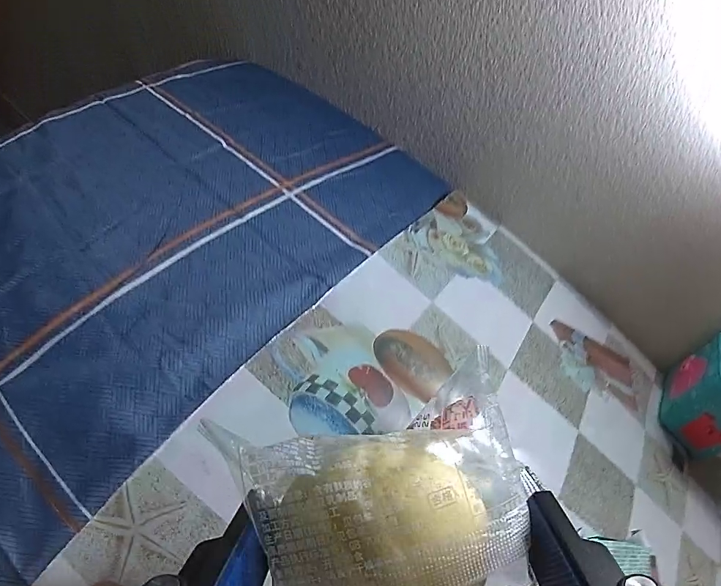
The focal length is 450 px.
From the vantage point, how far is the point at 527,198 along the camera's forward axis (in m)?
0.364

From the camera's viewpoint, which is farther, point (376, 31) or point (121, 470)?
point (376, 31)

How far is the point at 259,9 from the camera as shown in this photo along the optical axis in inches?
15.85

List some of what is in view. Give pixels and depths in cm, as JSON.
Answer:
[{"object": "table", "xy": [546, 349], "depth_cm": 30.5}, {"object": "blue cloth", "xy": [69, 290], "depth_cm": 20.1}]

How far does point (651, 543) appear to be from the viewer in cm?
22.4

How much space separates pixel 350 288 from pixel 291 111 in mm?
210

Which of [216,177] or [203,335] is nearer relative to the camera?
[203,335]

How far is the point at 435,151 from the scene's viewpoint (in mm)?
390

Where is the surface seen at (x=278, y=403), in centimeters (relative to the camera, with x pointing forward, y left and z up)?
(20.5, 3.9, -5.1)

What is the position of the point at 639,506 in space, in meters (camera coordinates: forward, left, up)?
(0.242, -0.194, -0.140)

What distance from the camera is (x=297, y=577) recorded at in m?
0.089

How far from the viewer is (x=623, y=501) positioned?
0.788ft

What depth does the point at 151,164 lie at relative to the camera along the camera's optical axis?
0.927ft

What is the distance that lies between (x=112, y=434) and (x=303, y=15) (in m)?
0.402

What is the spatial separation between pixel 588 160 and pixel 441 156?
129 mm

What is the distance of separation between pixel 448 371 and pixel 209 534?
158 millimetres

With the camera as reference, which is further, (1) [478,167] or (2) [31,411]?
(1) [478,167]

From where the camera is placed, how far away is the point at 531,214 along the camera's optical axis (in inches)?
14.47
